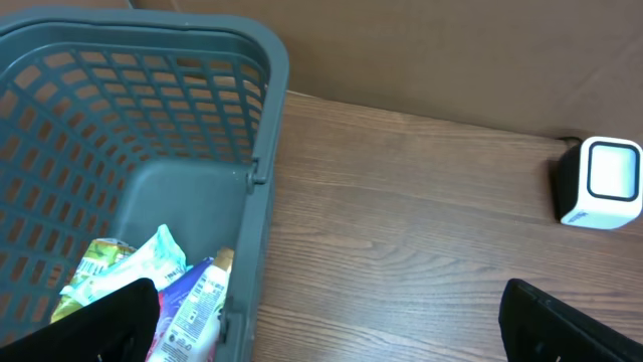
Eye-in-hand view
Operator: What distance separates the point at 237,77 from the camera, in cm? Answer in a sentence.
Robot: Measured from the camera, the point at 237,77 is 35.7 centimetres away.
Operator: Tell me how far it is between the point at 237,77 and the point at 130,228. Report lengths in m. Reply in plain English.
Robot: Straight-line distance, the point at 237,77 to the point at 130,228: 0.295 metres.
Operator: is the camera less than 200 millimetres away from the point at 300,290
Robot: No
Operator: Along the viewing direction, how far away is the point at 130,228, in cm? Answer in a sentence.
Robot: The point at 130,228 sits 48.3 centimetres from the camera.
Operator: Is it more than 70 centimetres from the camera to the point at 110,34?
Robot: No
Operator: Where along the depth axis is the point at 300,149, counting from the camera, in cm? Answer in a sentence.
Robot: The camera sees the point at 300,149 at a depth of 57.6 centimetres.
